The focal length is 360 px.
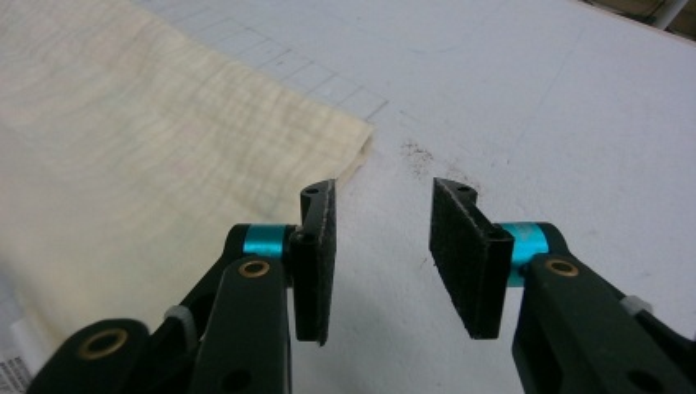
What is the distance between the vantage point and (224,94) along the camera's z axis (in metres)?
0.201

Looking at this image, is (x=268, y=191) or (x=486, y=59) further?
(x=486, y=59)

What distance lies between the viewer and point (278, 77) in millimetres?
217

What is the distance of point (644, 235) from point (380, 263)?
132 mm

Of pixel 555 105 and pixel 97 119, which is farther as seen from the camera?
pixel 555 105

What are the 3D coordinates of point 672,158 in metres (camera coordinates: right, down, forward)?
(0.191, -0.022, 0.209)

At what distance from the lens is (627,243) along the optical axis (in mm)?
166

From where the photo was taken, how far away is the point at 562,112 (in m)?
0.225

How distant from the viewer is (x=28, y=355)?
0.371ft

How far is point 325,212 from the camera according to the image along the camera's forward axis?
85 millimetres

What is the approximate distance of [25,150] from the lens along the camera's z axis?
16.3cm

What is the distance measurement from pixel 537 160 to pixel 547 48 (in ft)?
0.444

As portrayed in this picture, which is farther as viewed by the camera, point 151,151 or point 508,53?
point 508,53

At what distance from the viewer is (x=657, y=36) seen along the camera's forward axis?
31.0 centimetres

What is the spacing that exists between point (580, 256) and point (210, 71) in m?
0.219

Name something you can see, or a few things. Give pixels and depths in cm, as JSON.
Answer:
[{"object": "towel", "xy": [148, 148], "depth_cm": 17.1}]

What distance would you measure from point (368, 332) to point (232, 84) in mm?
158

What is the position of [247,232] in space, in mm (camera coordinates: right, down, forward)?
(-23, 8, 81)
